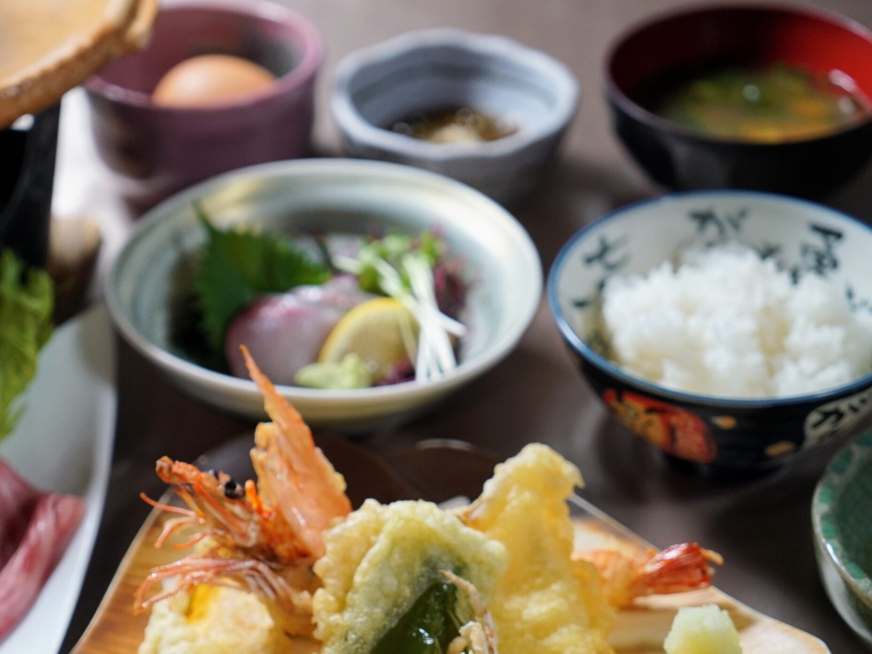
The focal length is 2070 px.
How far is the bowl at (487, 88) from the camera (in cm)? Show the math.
Endpoints: (337, 66), (562, 139)
Actual size ≈ 9.6 cm
Size in pixels = √((562 - 337)² + (139 - 66)²) = 237 px
Distance = focal length · actual size / size in pixels = 2070 · 9.6 / 237 = 83.8 cm
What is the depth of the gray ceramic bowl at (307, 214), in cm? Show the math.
Endpoints: (111, 263), (530, 324)
Actual size ≈ 15.2 cm
Size in pixels = √((530 - 111)² + (324 - 263)²) = 423 px
Distance = focal length · actual size / size in pixels = 2070 · 15.2 / 423 = 74.4 cm
